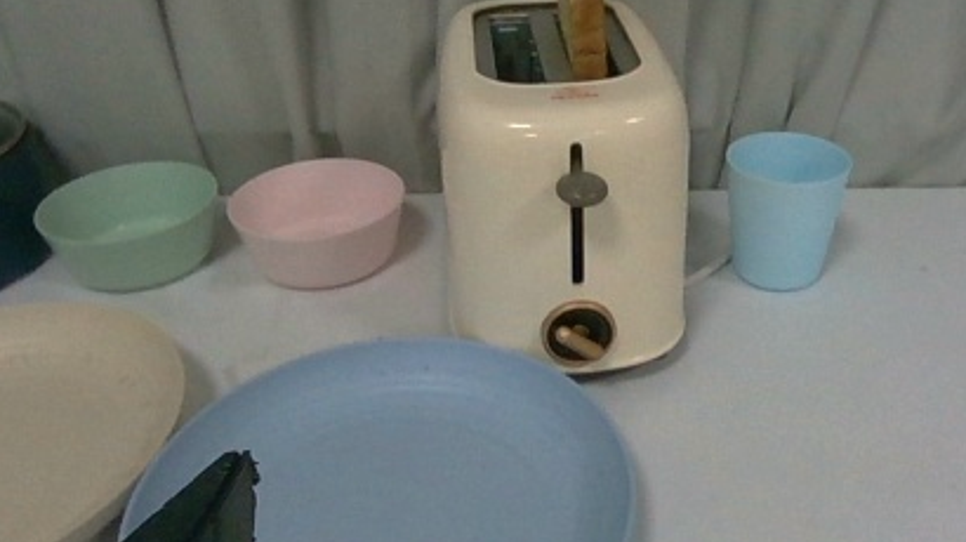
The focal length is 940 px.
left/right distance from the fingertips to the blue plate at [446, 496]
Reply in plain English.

Measured left/right from the fingertips, the blue plate at [446, 496] sits 46 millimeters left.

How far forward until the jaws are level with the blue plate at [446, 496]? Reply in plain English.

Projected onto the approach axis, the distance from the fingertips to the blue plate at [446, 496] comes to 255 millimeters.

